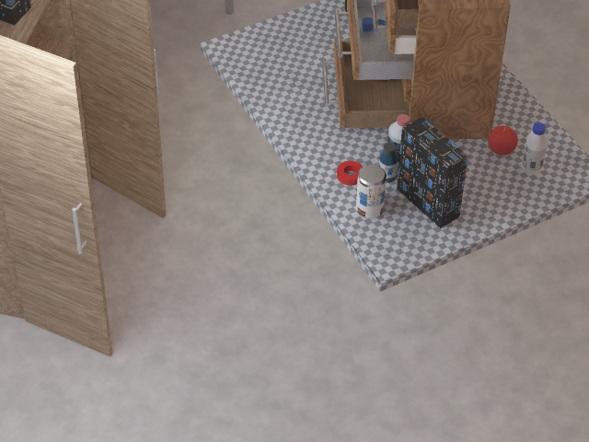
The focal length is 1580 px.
What's the distance from my viewpoint to the bottle @ (535, 150)?
About 3.78 meters.
If I'm looking through this camera, how far away is the box @ (432, 172)?
About 3.64 meters.
Distance of the surface at (123, 386) from the lens?
About 4.25 meters.
Does the surface at (365, 213) lie beyond 9 meters of the camera?
No.
Find the distance between the surface at (281, 51) and the camera.
About 4.13 meters.
